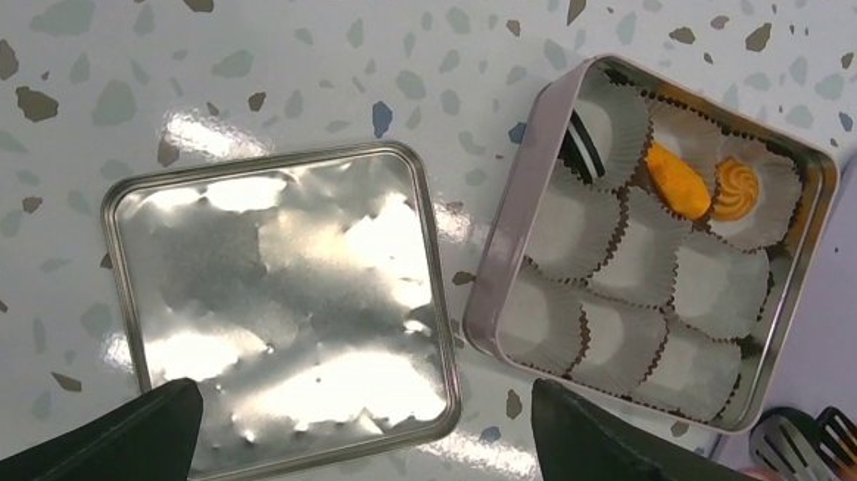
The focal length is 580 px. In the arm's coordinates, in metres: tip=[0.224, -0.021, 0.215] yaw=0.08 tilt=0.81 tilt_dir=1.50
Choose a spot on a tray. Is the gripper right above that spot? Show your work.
Tray: pixel (279, 277)
Going straight down, the gripper lands at: (321, 321)
Offset right in the picture: about -0.026 m
Offset up in the picture: about 0.026 m
Picture right, in the arm's axes = (cos(yaw), sin(yaw)) = (cos(0.08), sin(0.08)) = (0.997, 0.080)
Picture up, in the arm's axes = (-sin(yaw), cos(yaw)) = (-0.080, 0.997)
Move = offset right * picture right + offset up * picture up = -0.026 * (0.997, 0.080) + 0.026 * (-0.080, 0.997) = (-0.028, 0.024) m
Goal = tip + move = (0.224, -0.021) + (-0.028, 0.024) = (0.196, 0.003) m
Distance to move = sqrt((-0.028)^2 + 0.024^2) = 0.037 m
Lined up (within 0.02 m)? 0.037 >= 0.02, so no
